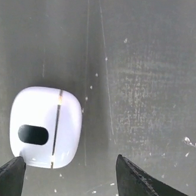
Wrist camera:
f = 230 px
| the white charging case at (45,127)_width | 4.4 cm |
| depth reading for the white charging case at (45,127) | 14.0 cm |
